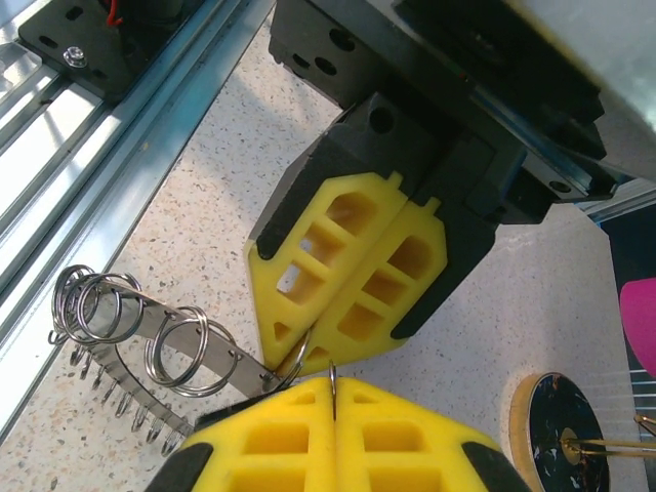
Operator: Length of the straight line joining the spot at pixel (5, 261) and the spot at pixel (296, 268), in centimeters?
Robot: Roughly 20.6 cm.
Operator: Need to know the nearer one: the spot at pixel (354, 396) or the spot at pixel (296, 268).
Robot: Should be the spot at pixel (354, 396).
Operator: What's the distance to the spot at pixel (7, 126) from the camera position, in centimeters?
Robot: 24.6 cm from the camera.
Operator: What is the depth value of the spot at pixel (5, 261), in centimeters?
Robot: 22.4 cm, roughly.
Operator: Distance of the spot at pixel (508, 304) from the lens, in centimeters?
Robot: 48.9 cm, roughly.
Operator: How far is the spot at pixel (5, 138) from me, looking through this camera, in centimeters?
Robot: About 24.3 cm from the camera.
